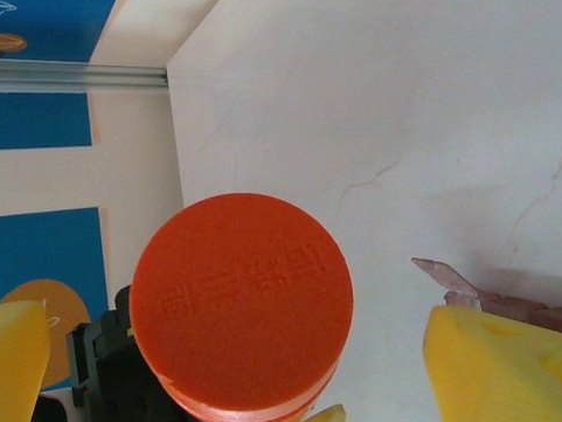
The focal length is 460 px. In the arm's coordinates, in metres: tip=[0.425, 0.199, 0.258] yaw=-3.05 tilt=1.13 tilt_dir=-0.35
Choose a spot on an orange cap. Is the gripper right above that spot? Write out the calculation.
Orange cap: pixel (241, 302)
Where the gripper would land: (236, 325)
Offset right in the picture ≈ -0.001 m
Offset up in the picture ≈ 0.004 m
Picture right, in the arm's axes = (cos(yaw), sin(yaw)) = (cos(-3.05), sin(-3.05)) = (-0.996, -0.091)
Picture up, in the arm's axes = (-sin(yaw), cos(yaw)) = (0.091, -0.996)
Move = offset right × picture right + offset up × picture up = -0.001 × (-0.996, -0.091) + 0.004 × (0.091, -0.996) = (0.001, -0.004) m
Target = tip + move = (0.425, 0.199) + (0.001, -0.004) = (0.426, 0.195) m
Length of the move = √(0.001² + (-0.004)²) = 0.004 m
Lined up (within 0.02 m)? 0.004 < 0.02, so yes
